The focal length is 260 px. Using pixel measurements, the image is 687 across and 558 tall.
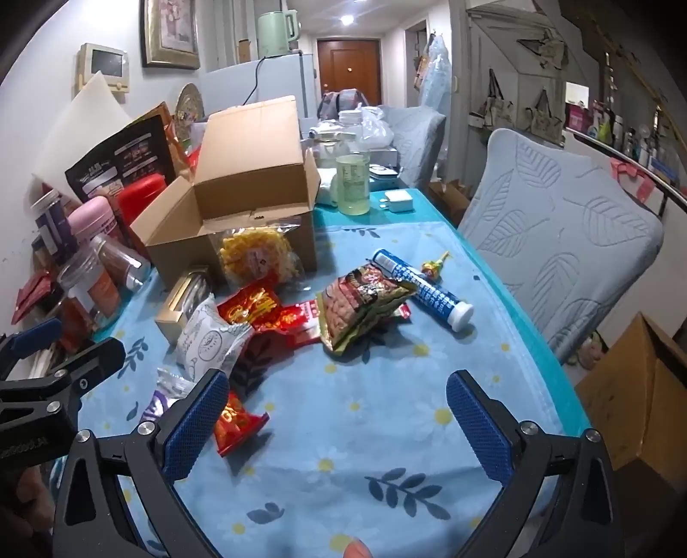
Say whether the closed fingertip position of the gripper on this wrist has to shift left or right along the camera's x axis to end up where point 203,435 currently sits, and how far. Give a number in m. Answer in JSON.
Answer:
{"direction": "left", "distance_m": 0.052}

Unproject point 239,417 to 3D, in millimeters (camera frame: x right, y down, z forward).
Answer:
(-77, 97, 180)

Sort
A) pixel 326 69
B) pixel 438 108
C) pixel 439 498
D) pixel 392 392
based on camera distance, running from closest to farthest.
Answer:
pixel 439 498
pixel 392 392
pixel 438 108
pixel 326 69

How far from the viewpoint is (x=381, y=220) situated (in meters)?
0.465

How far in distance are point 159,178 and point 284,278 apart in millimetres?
316

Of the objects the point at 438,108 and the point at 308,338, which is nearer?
the point at 308,338

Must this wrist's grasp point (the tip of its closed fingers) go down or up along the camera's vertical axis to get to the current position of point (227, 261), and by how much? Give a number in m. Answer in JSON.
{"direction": "up", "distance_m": 0.072}

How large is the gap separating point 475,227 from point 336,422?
1.680 feet

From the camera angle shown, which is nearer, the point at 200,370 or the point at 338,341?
the point at 200,370

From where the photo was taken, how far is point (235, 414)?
7.11 inches

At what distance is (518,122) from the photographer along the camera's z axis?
148.3 cm

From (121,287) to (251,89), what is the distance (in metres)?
0.989

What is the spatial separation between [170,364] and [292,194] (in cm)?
39.7

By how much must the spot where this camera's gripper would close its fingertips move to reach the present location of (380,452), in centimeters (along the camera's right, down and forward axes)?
(3.2, 8.8, 4.9)

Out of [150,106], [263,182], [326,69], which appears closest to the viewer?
[263,182]

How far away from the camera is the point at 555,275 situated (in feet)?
1.067

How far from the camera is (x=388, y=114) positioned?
845 millimetres

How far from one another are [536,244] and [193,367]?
0.534 metres

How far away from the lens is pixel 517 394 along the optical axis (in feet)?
0.642

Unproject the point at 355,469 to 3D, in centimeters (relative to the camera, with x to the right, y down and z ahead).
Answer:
(1.3, 13.5, 17.0)

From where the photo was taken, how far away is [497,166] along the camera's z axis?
45.3cm

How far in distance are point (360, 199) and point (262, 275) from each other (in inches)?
10.14

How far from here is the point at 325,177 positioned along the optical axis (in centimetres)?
49.0

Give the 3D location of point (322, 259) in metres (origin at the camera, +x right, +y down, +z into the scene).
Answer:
(-0.022, -0.049, 0.379)

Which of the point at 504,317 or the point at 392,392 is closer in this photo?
the point at 392,392

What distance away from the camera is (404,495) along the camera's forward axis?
0.490 ft

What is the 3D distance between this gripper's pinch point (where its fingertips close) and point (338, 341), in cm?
12.2
